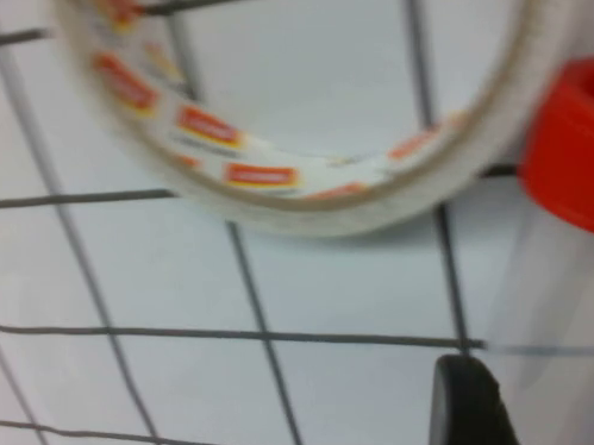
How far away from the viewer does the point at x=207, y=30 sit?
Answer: 149 mm.
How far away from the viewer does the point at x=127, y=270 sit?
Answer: 196 mm.
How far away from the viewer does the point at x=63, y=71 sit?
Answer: 172 mm.
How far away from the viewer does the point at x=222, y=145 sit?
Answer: 157 mm.
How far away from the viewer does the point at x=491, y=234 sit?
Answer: 145 mm.
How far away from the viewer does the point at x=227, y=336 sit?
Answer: 193 mm.
